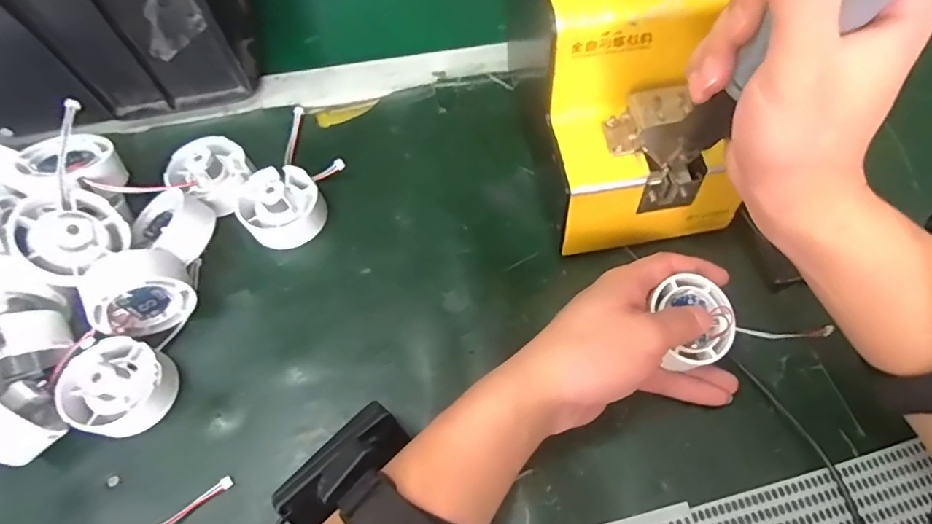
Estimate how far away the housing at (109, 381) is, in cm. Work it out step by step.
Endpoints: (53, 389), (179, 388)
Physical size ≈ 7.4 cm
Apparent size = √((179 − 53)² + (389 − 388)²) = 126 px
Focal length ≈ 540 px
Distance from the camera = focal length × physical size ÷ apparent size = 540 × 7.4 ÷ 126 = 31.7 cm
